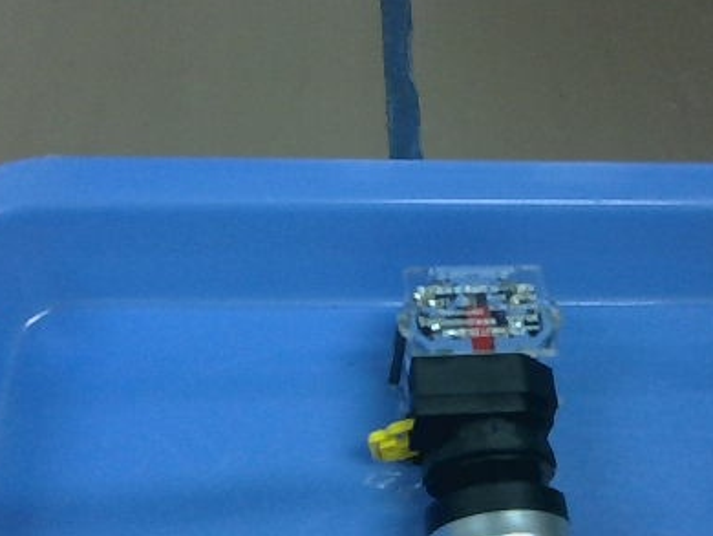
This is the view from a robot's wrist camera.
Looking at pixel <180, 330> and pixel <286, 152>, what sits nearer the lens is pixel <180, 330>.
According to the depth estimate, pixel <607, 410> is 8 inches from the camera.
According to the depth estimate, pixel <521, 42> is 11 inches from the camera.
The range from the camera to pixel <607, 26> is 11 inches.
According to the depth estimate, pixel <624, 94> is 11 inches from the camera.
